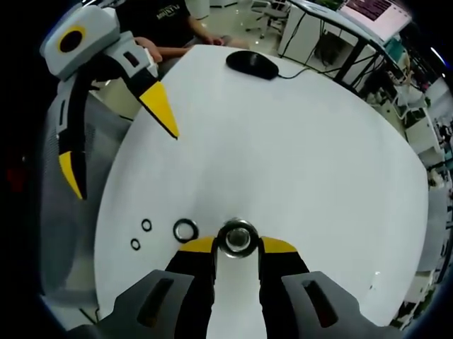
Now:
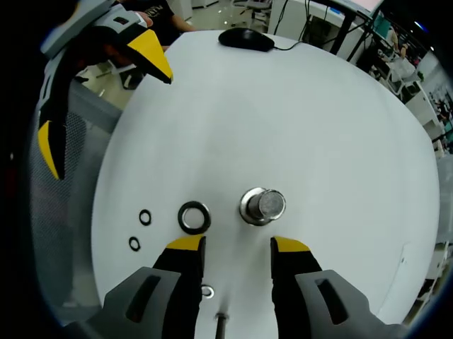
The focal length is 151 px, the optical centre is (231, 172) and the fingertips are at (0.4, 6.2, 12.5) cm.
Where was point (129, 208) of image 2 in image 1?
[133, 216]
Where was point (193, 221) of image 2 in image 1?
[185, 233]
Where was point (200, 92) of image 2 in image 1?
[201, 123]
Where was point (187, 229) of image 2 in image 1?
[179, 239]
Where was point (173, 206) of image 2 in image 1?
[170, 219]
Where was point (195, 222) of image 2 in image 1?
[186, 234]
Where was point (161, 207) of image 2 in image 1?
[161, 218]
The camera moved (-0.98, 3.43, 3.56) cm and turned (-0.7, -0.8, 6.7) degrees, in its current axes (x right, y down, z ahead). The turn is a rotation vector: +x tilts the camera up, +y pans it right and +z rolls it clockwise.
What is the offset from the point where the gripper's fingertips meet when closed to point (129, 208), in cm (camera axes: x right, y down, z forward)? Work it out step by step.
Match in image 1: (133, 216)
Lens distortion: too large to triangulate
Estimated depth ≈ 14.7 cm
Right of the camera ≈ -12.3 cm
Down from the camera ≈ 4.3 cm
From the fingertips = (right, down, depth) - fingertips = (-12.3, 4.3, 14.7) - (0.4, 6.2, 12.5) = (-12.7, -1.9, 2.2) cm
Between the fingers? no
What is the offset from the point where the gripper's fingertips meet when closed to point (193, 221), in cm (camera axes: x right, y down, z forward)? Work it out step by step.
Match in image 1: (185, 233)
Lens distortion: too large to triangulate
Estimated depth ≈ 14.3 cm
Right of the camera ≈ -3.8 cm
Down from the camera ≈ 4.9 cm
From the fingertips = (right, down, depth) - fingertips = (-3.8, 4.9, 14.3) - (0.4, 6.2, 12.5) = (-4.2, -1.3, 1.8) cm
Between the fingers? no
